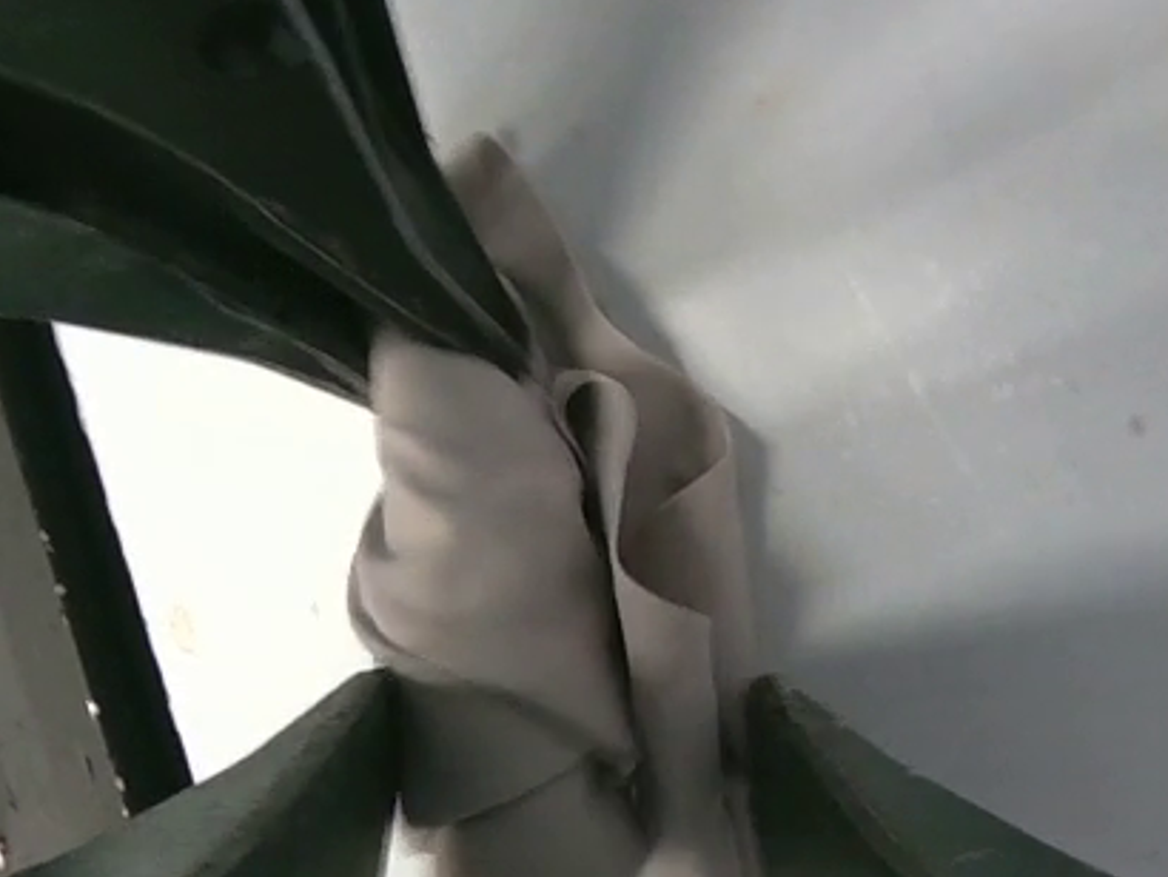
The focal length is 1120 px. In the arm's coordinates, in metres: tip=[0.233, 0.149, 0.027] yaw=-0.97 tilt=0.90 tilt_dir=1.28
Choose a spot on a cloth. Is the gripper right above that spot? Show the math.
Cloth: at (551, 590)
Spot straight below the gripper: (570, 697)
Error right in the picture ≈ 0.003 m
Error up in the picture ≈ 0.017 m
Picture right, in the arm's axes = (cos(yaw), sin(yaw)) = (cos(-0.97), sin(-0.97)) = (0.565, -0.825)
Picture up, in the arm's axes = (-sin(yaw), cos(yaw)) = (0.825, 0.565)
Move = error right × picture right + error up × picture up = 0.003 × (0.565, -0.825) + 0.017 × (0.825, 0.565) = (0.016, 0.007) m
Goal = tip + move = (0.233, 0.149) + (0.016, 0.007) = (0.249, 0.156) m
Length of the move = √(0.016² + 0.007²) = 0.017 m
Lined up (within 0.02 m)? 0.017 < 0.02, so yes
